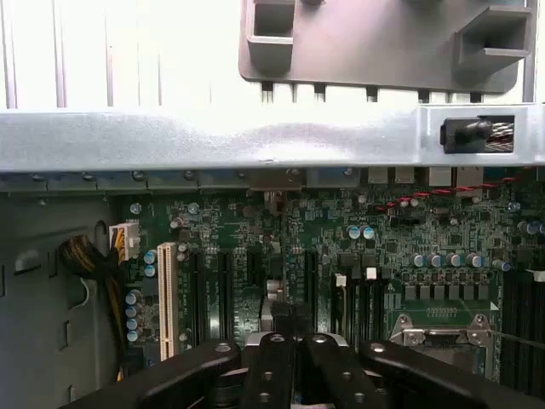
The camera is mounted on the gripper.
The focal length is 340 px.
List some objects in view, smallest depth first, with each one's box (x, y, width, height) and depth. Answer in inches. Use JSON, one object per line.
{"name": "black cable bundle", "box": [59, 230, 67, 130], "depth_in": 6.9}
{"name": "red twisted wire", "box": [376, 167, 155, 44], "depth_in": 7.4}
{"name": "gray plastic bracket", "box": [246, 0, 49, 74], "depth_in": 8.6}
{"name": "gray plastic bracket", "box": [453, 6, 78, 79], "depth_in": 8.8}
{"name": "green motherboard", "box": [120, 176, 425, 204], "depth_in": 9.4}

